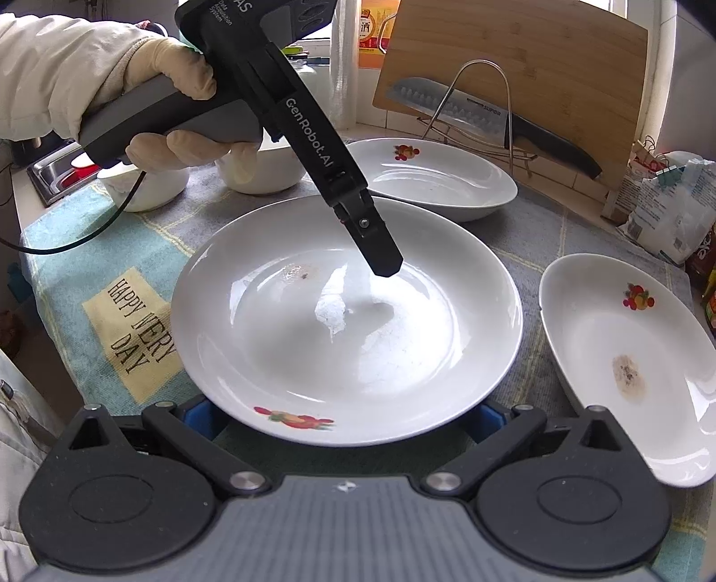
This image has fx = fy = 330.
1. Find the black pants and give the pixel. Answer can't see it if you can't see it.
can't see it
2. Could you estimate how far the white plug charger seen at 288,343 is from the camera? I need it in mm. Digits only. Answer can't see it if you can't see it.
can't see it
